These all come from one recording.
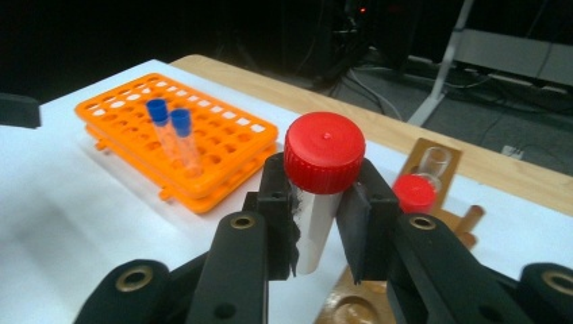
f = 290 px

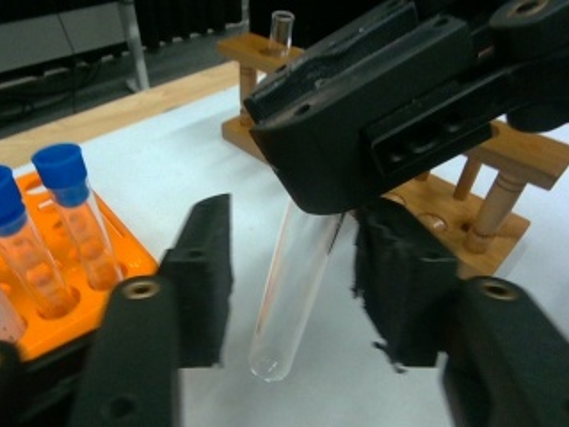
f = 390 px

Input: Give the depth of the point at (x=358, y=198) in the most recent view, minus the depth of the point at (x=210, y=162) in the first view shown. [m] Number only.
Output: -0.21
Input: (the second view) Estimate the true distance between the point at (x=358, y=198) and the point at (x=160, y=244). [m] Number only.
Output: 0.20
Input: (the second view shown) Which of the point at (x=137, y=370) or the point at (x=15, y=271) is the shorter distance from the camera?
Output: point at (x=137, y=370)
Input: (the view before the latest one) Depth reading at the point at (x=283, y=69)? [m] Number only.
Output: 1.67
